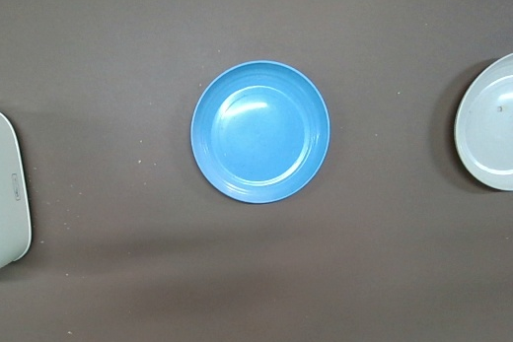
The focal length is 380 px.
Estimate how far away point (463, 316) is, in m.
0.634
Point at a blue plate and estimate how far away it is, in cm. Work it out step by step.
Pixel: (259, 128)
Opposite edges: (260, 61), (260, 202)
Span in pixels = 202 - 61 = 141 px
Actual span ≈ 20.0 cm
Distance from the camera = focal length * actual span / span in pixels = 380 * 20.0 / 141 = 53.9 cm
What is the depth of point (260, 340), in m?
0.638
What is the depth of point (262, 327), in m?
0.634
